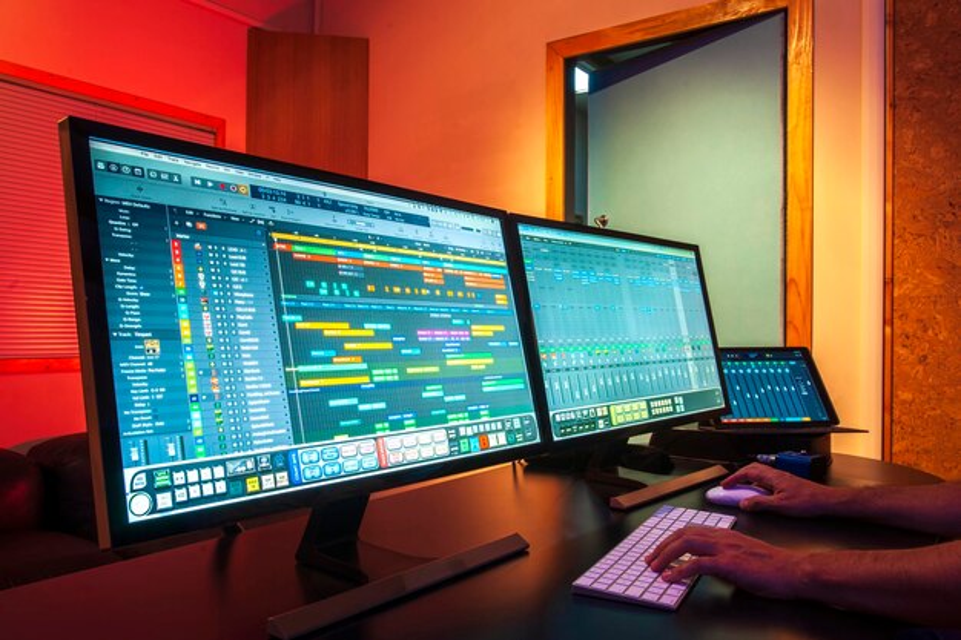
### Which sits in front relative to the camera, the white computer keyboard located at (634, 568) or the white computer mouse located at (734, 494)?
the white computer keyboard

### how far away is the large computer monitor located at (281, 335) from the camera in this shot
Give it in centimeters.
approximately 99.0 centimetres

